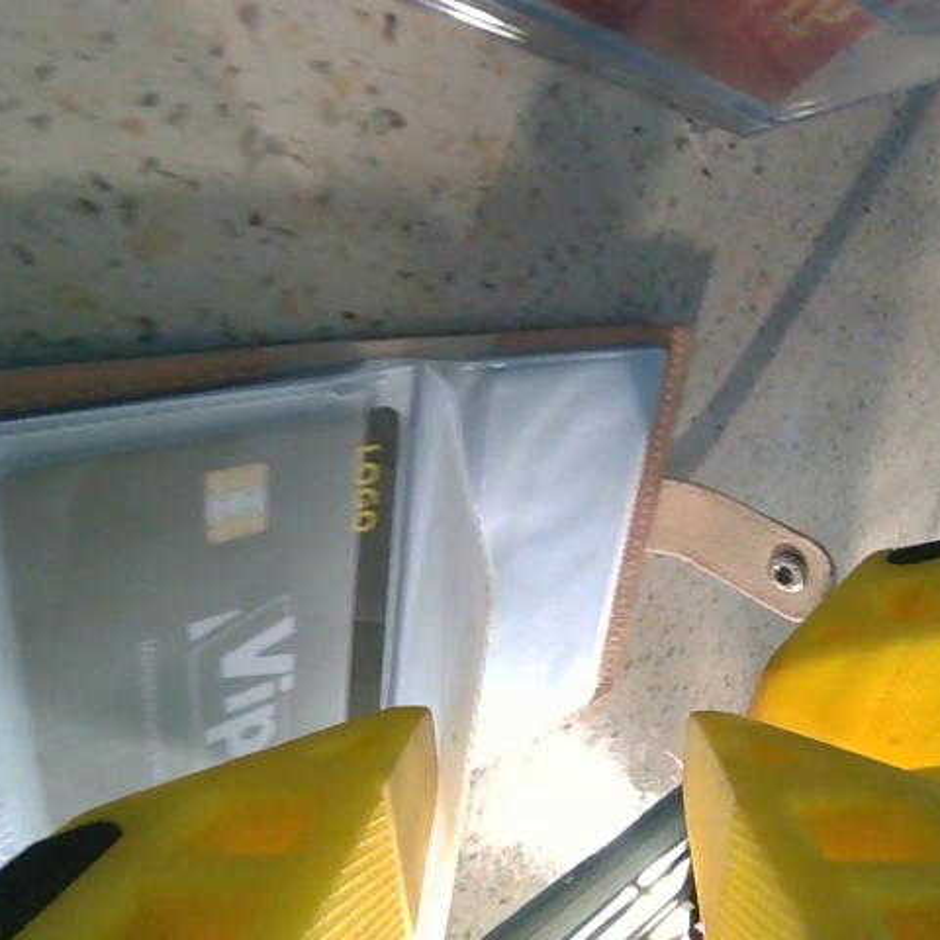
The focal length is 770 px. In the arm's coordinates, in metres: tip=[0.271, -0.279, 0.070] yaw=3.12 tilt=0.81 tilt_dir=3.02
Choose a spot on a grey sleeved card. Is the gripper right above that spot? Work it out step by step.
Grey sleeved card: at (177, 588)
Where the gripper would land: (341, 575)
Error right in the picture ≈ -0.024 m
Error up in the picture ≈ 0.011 m
Picture right, in the arm's axes = (cos(yaw), sin(yaw)) = (cos(3.12), sin(3.12)) = (-1.000, 0.022)
Picture up, in the arm's axes = (-sin(yaw), cos(yaw)) = (-0.022, -1.000)
Move = error right * picture right + error up * picture up = -0.024 * (-1.000, 0.022) + 0.011 * (-0.022, -1.000) = (0.024, -0.012) m
Target = tip + move = (0.271, -0.279) + (0.024, -0.012) = (0.295, -0.291) m
Distance to move = sqrt(0.024^2 + (-0.012)^2) = 0.027 m
Lined up (within 0.02 m)? 0.027 >= 0.02, so no
